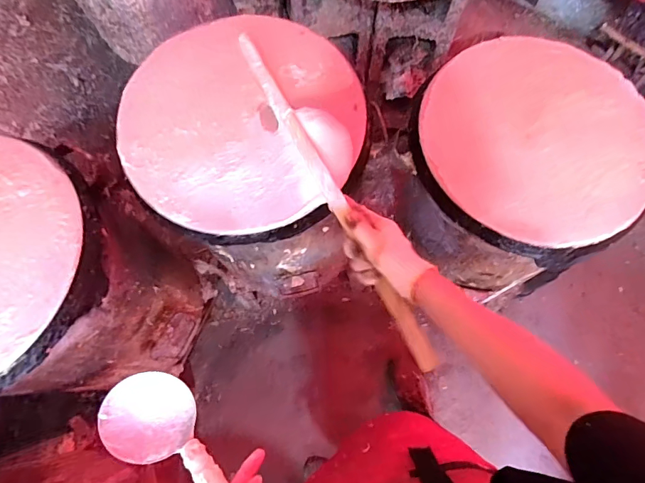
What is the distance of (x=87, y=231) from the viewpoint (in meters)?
0.60

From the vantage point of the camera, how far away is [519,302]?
142.9 centimetres

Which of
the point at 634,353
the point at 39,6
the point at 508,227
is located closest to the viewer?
the point at 508,227

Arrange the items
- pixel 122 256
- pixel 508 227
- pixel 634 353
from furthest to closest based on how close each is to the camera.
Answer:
pixel 634 353 → pixel 122 256 → pixel 508 227

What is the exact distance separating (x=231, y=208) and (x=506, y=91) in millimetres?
460

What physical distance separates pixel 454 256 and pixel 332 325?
716 millimetres

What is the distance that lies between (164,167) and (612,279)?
1487 mm

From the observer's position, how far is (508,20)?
1772 millimetres

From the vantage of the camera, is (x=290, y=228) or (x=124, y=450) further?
(x=290, y=228)

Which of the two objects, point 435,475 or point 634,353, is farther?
point 634,353

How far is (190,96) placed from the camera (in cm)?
67.2

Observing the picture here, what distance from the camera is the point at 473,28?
1751 millimetres

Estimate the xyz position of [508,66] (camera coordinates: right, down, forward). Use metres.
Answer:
(0.302, -0.285, 0.655)

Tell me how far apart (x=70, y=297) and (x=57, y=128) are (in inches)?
40.16

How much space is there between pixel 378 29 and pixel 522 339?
0.88 m

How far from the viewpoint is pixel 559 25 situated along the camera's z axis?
1762 mm

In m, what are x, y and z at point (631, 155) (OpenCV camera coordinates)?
(0.491, -0.136, 0.628)

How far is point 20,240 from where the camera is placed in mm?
602

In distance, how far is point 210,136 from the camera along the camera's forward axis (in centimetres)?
64.9

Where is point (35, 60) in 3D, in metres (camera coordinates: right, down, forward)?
(-0.782, -0.497, 1.198)

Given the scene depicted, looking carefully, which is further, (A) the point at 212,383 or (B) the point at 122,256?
(A) the point at 212,383

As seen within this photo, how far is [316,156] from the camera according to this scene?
602 millimetres

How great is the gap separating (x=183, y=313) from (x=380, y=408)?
0.72 metres
